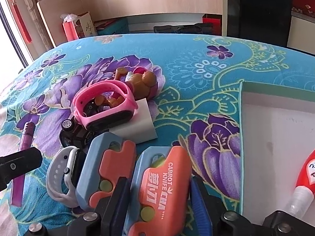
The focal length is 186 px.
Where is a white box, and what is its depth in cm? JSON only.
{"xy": [139, 123], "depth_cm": 16.8}
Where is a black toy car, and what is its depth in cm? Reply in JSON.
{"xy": [74, 132], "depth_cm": 17.2}
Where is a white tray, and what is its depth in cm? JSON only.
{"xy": [280, 138], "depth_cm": 15.9}
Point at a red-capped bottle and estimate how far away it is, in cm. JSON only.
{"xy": [311, 177], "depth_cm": 10.8}
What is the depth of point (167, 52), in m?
0.288
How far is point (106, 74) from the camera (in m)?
0.277
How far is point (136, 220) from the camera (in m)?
0.109
